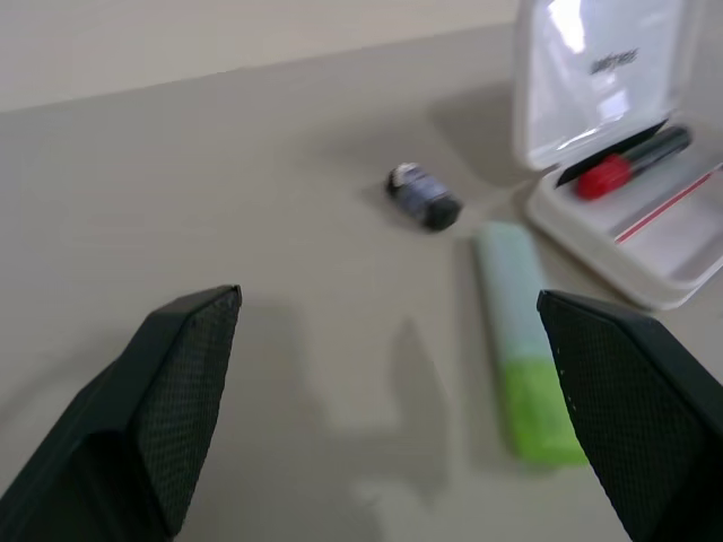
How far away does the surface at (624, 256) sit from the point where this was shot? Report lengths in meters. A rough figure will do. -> In this image, the depth of the surface at (624, 256) is roughly 0.20 m.
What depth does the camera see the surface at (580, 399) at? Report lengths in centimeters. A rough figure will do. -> From where the picture was taken, the surface at (580, 399) is about 8 cm away.
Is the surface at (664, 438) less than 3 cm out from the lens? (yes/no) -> no
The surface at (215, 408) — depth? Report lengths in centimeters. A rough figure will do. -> In camera coordinates, the surface at (215, 408) has a depth of 9 cm.
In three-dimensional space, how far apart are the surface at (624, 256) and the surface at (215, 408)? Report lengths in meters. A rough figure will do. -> Measured point to point, the surface at (624, 256) and the surface at (215, 408) are 0.18 m apart.
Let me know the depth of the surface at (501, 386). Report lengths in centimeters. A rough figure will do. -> The z-distance from the camera to the surface at (501, 386) is 16 cm.
